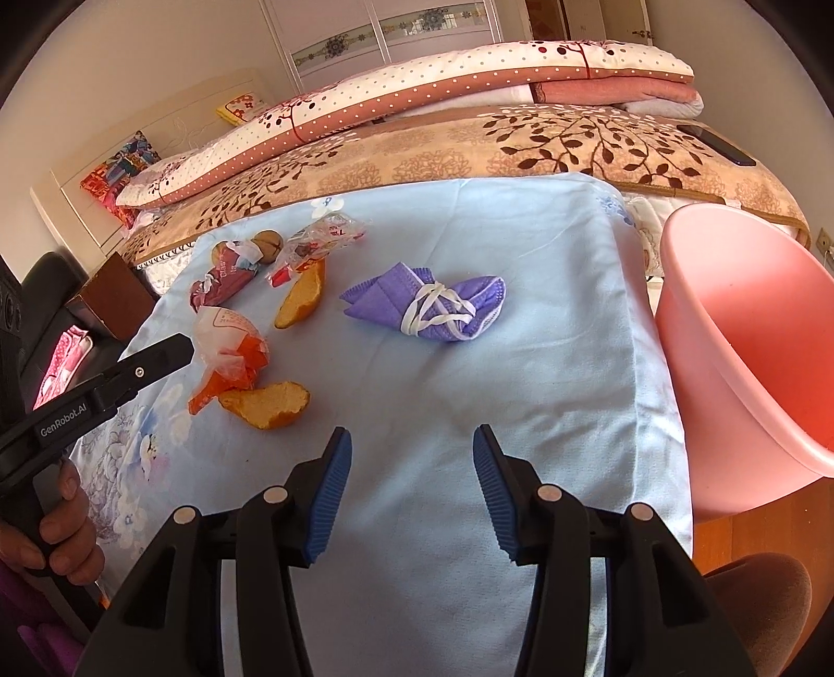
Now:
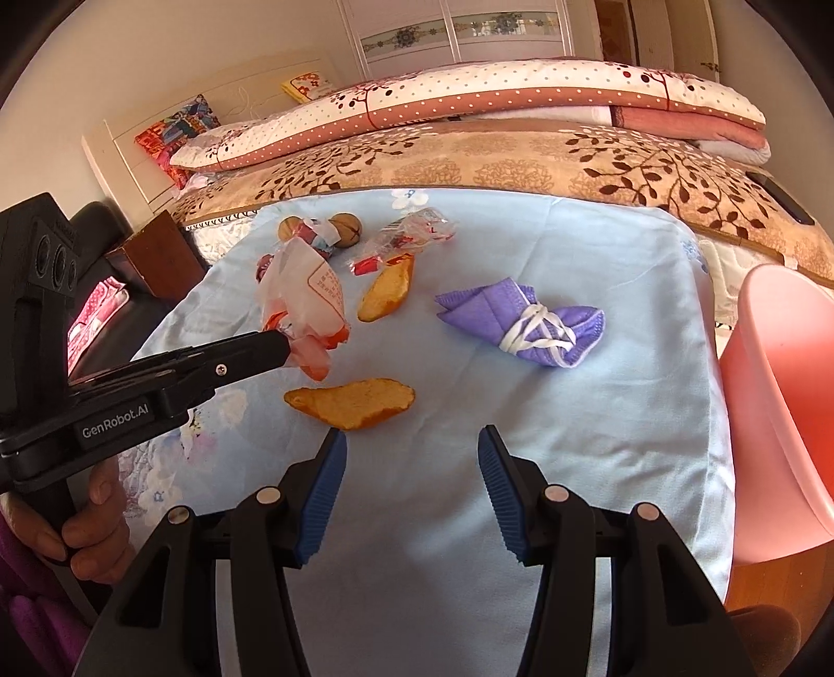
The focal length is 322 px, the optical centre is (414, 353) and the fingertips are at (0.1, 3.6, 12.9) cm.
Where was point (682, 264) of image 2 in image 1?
[597, 219]
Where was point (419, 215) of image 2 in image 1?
[323, 220]
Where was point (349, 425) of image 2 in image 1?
[263, 426]
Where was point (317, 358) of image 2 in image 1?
[236, 368]
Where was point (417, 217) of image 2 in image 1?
[320, 223]
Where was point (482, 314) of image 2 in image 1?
[379, 302]
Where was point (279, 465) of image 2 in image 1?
[220, 473]
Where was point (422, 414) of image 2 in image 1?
[334, 406]
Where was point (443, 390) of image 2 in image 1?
[354, 379]
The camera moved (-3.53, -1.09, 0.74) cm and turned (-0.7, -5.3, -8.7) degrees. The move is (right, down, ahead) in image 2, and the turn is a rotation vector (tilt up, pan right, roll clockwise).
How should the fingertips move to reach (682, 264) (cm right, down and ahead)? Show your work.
Match in image 1: (597, 219)
Lens distortion: too large to triangulate
Depth ≈ 17.2 cm
Right of the camera ≈ 20.1 cm
Down from the camera ≈ -6.7 cm
From the fingertips = (right, down, depth) - fingertips = (20.1, -6.7, 17.2) - (0.1, 3.6, 12.9) = (20.0, -10.3, 4.3) cm
Would closing now pinch that exact spot? no
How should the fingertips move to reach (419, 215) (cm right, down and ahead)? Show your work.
Match in image 1: (323, 220)
Lens distortion: too large to triangulate
Depth ≈ 21.7 cm
Right of the camera ≈ 0.4 cm
Down from the camera ≈ -10.0 cm
From the fingertips = (right, down, depth) - fingertips = (0.4, -10.0, 21.7) - (0.1, 3.6, 12.9) = (0.3, -13.6, 8.8) cm
Would closing now pinch that exact spot? no
